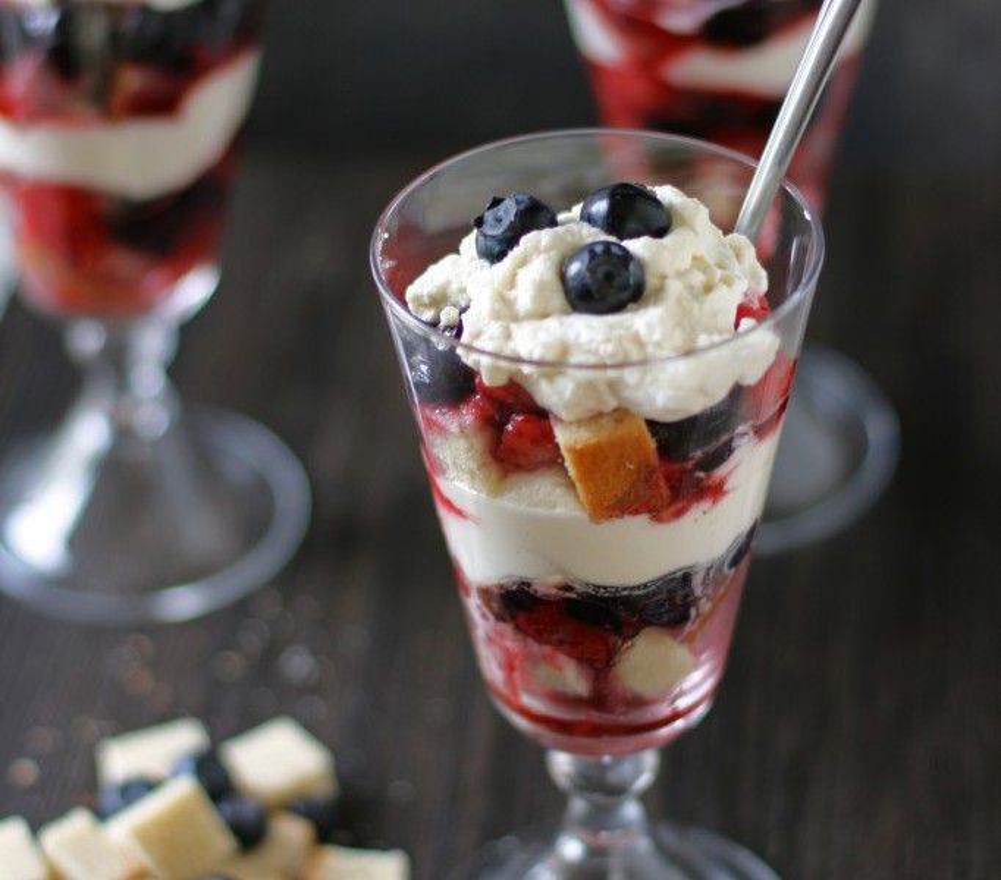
The pound cake cube seen at (175, 830) less wide than 0.01 meters? Return a boolean. Answer: false
Where along the depth axis is the pound cake cube seen at (175, 830), counting from the camera? Answer: ~0.531 meters
What would a ruler say the blueberry on whipped cream seen at (625, 211) is, lengthwise? Answer: ~0.015 meters
How far away does the blueberry on whipped cream seen at (625, 211) sit from the point where this was shot? Answer: ~0.447 meters
longest dimension the glass rim Answer: ~0.079 meters
Along the viewing direction, how far away is the glass rim? Answer: ~0.420 meters
